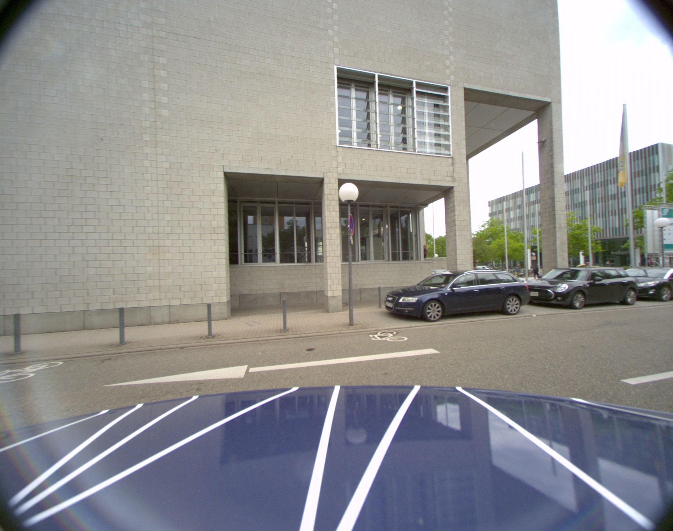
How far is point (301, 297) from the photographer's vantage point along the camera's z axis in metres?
10.6

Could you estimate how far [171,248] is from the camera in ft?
23.5

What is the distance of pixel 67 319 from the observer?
6498 millimetres

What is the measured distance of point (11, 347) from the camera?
5.78 metres

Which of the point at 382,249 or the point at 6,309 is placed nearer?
the point at 6,309

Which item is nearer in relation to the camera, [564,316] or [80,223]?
[80,223]

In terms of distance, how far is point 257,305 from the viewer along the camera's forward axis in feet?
33.4

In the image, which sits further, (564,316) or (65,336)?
(564,316)

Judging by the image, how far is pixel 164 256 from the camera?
7.12 m

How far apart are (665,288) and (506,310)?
835cm

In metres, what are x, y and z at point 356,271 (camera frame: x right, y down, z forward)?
(0.88, 0.17, 11.28)

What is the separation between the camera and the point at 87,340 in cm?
624

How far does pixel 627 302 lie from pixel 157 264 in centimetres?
1636

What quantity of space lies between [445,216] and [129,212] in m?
11.1

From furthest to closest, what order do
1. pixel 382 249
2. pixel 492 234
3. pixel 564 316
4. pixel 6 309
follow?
1. pixel 492 234
2. pixel 382 249
3. pixel 564 316
4. pixel 6 309

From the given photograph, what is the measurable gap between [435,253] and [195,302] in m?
31.5

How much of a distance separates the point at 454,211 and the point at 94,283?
1228 cm

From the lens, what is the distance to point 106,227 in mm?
6765

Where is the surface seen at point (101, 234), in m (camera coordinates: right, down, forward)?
(-6.72, -0.95, 6.72)

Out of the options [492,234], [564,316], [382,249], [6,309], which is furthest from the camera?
[492,234]

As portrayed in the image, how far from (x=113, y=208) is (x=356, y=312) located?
8.21 metres

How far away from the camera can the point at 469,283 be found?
754 centimetres

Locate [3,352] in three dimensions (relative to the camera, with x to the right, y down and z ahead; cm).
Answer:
(-765, 193, 541)
